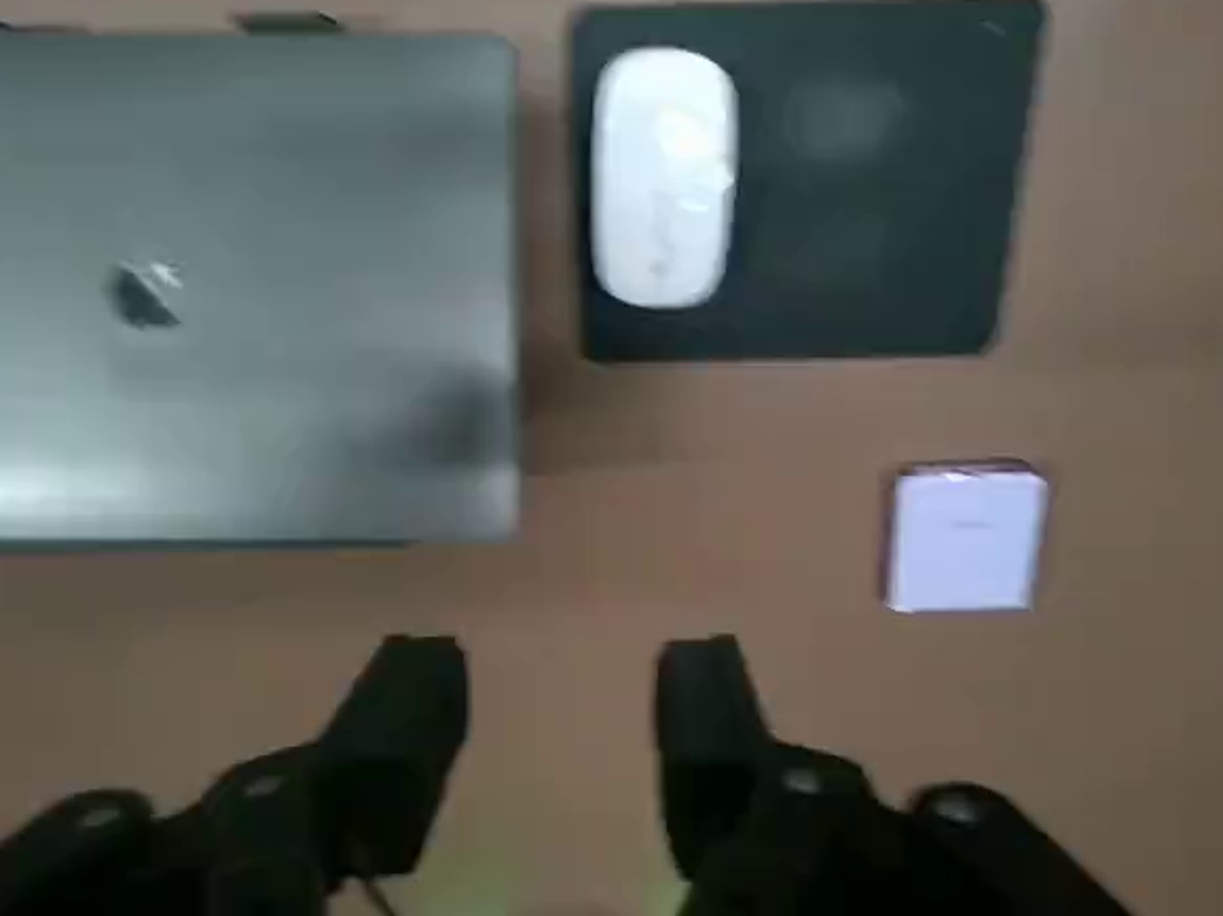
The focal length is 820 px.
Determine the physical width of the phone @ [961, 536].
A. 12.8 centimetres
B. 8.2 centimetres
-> B
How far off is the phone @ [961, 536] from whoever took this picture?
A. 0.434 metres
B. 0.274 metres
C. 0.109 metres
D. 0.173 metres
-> A
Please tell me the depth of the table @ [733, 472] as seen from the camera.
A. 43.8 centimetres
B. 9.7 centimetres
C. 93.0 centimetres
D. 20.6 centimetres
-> A
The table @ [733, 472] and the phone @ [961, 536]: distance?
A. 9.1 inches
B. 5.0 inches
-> B
